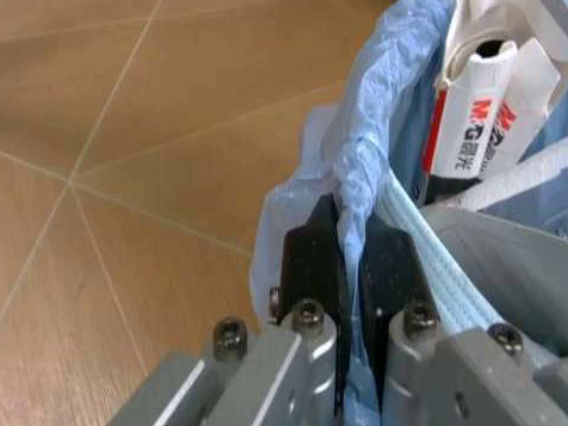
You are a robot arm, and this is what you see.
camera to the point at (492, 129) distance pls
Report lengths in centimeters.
around 13.9 cm

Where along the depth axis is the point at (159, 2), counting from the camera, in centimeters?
around 50.7 cm

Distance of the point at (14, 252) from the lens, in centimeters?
around 33.7 cm

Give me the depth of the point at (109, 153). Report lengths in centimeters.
around 39.9 cm

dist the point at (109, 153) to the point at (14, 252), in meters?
around 0.106 m

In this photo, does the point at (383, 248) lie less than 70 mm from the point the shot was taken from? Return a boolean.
false

